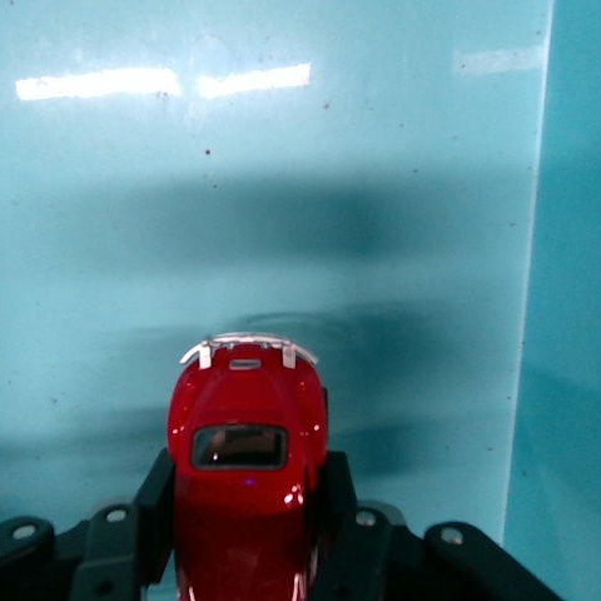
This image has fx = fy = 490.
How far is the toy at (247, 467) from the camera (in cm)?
13.1
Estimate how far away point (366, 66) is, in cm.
16.0
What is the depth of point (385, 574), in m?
0.094
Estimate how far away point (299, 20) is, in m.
0.155
